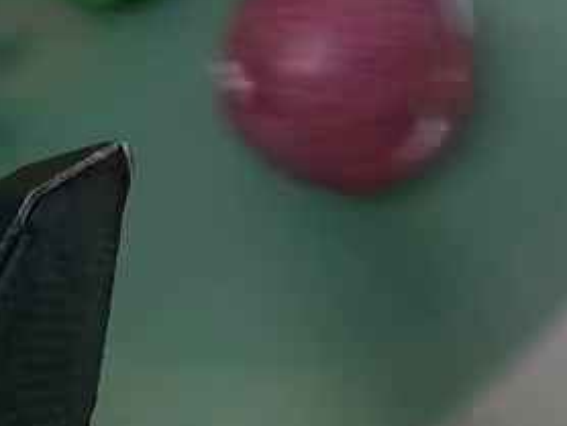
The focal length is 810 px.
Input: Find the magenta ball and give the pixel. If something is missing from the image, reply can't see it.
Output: [347, 54]
